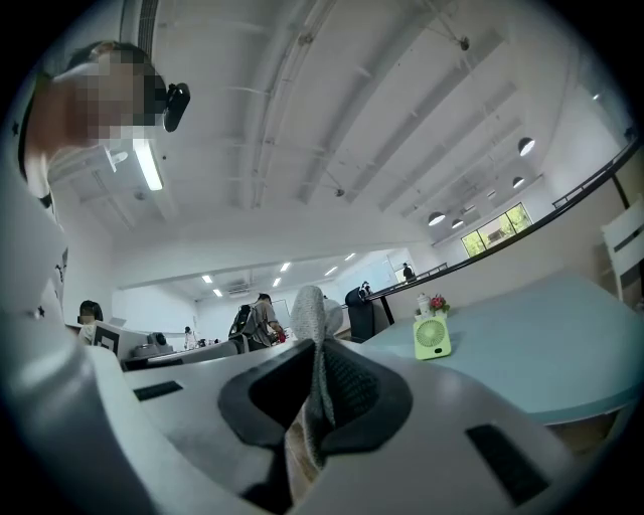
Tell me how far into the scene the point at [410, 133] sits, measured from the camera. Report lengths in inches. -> 89.1 in, roughly.
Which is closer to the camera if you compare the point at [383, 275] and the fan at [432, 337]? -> The fan at [432, 337].
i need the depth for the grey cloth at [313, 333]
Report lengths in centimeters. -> Estimated at 9.6 cm.
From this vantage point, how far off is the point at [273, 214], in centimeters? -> About 296.3 cm from the camera.
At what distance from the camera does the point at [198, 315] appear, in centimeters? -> The depth is 486.0 cm.
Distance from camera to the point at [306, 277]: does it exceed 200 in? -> yes
